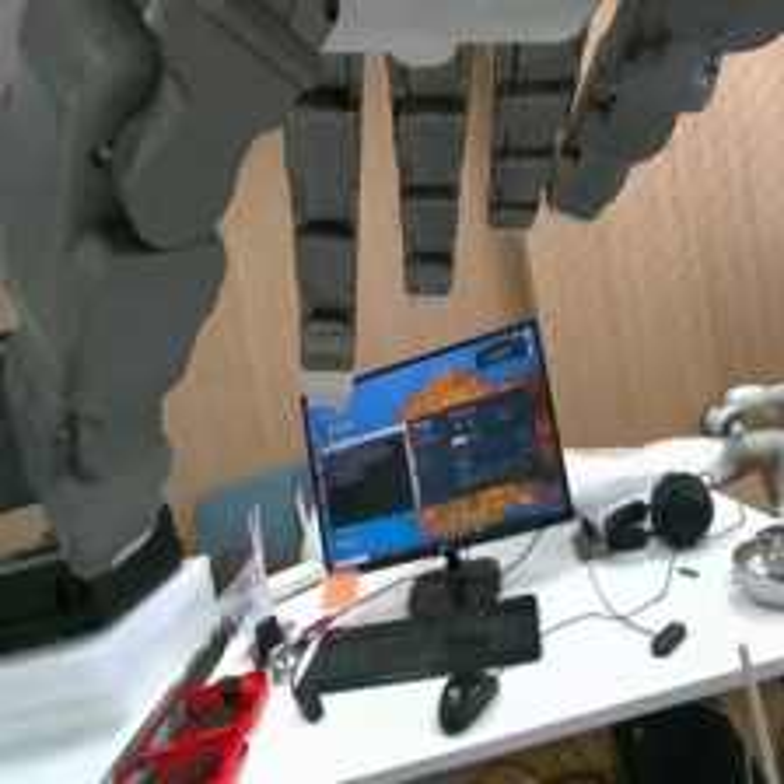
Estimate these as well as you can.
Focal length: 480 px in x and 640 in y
Question: Work out how far the monitor at pixel [456, 446] is from the camera's viewpoint. Report lengths in cm. Answer in a sentence.
Answer: It's roughly 105.1 cm from the lens.

Question: longest dimension the monitor at pixel [456, 446]
Report lengths in cm. Tell me briefly.
Answer: Approximately 54.0 cm.

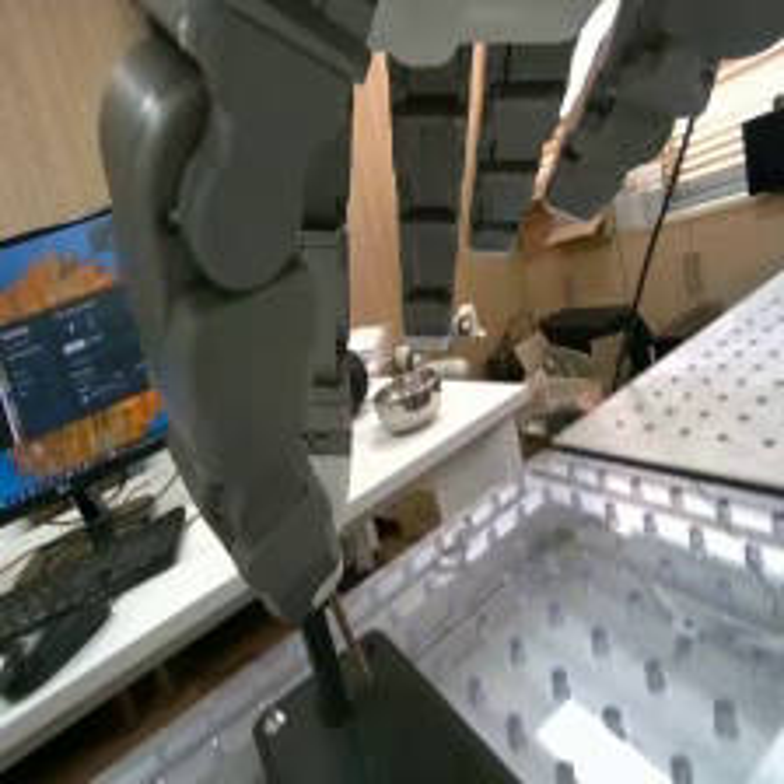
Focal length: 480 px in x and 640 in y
Question: Work out how far the rounded silver metal bowl at pixel [407, 404] is from the camera's viewpoint. Report lengths in cm. Answer in a sentence.
Answer: It's roughly 74.4 cm from the lens.

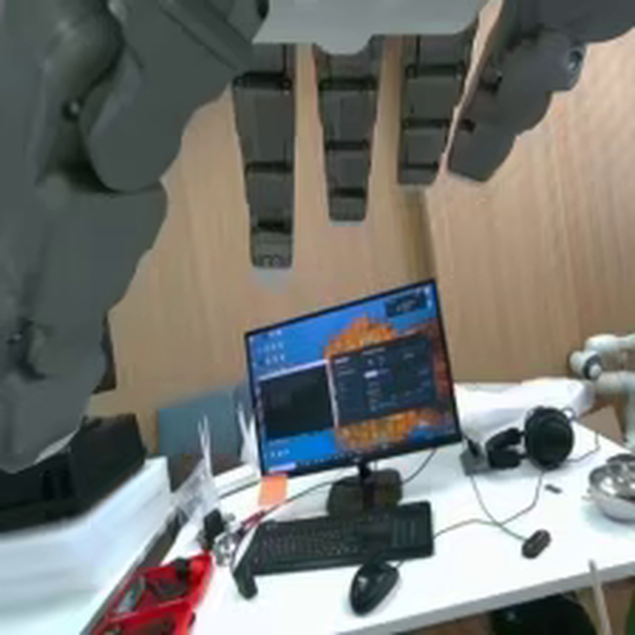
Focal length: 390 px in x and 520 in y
Question: Work out how far the monitor at pixel [369, 381] is from the camera's viewpoint. Report lengths in cm. Answer in a sentence.
Answer: It's roughly 105.8 cm from the lens.

